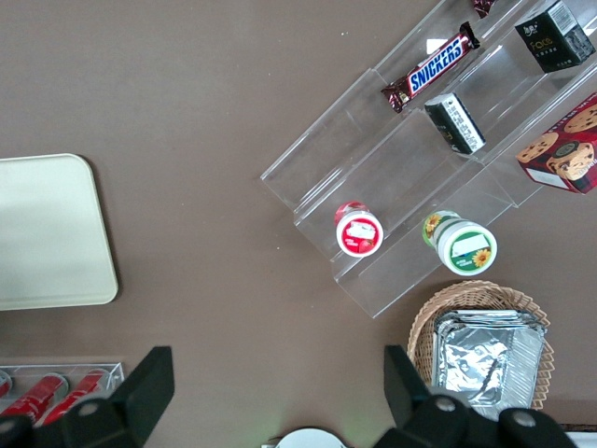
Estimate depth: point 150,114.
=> 57.0 centimeters
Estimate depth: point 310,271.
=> 63.0 centimeters
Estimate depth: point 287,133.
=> 56.9 centimeters
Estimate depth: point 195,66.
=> 54.8 centimeters
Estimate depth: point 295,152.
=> 57.4 centimeters
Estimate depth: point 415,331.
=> 60.1 centimeters
